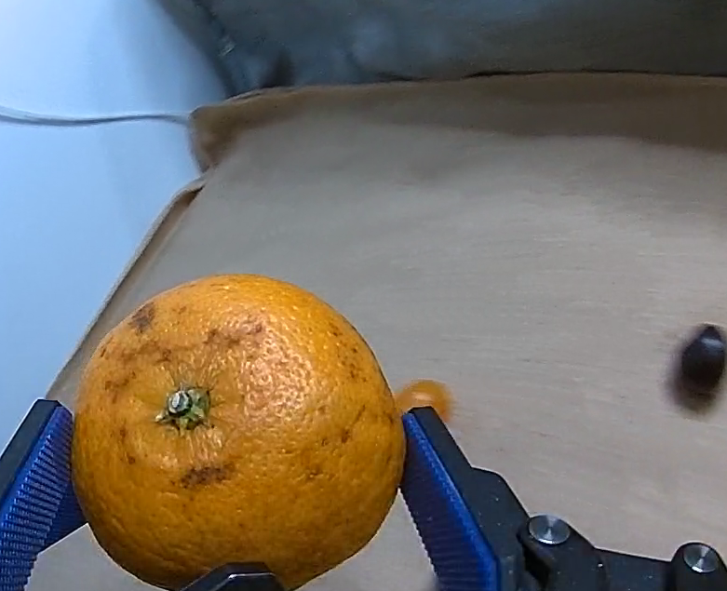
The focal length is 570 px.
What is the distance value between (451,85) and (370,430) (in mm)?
262

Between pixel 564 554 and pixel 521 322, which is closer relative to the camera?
pixel 564 554

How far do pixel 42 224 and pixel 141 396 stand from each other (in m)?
0.322

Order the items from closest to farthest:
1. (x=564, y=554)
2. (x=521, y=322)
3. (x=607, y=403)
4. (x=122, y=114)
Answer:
(x=564, y=554), (x=607, y=403), (x=521, y=322), (x=122, y=114)

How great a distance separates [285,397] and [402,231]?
214mm

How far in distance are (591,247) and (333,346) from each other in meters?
0.171

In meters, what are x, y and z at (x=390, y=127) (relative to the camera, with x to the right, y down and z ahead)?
(0.019, -0.102, 0.342)

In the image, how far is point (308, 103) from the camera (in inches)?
14.88

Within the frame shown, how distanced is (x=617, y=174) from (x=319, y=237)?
17.2cm

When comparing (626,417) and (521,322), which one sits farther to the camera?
(521,322)

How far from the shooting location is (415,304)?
27.4 centimetres

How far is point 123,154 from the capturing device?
15.29 inches

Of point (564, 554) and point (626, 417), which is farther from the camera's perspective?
point (626, 417)

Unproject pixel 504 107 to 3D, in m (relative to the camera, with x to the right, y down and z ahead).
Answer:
(0.081, -0.100, 0.296)

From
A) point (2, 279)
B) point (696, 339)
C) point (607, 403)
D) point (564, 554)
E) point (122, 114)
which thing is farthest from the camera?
point (122, 114)

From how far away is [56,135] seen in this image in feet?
1.132

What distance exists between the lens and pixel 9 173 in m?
0.325

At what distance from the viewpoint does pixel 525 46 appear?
255 mm

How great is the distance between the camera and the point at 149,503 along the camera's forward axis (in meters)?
0.088

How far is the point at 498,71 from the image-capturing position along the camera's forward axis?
0.950ft

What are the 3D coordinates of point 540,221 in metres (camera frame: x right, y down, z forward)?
(0.084, -0.033, 0.259)

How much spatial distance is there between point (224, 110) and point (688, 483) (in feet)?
1.241

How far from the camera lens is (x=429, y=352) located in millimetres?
257
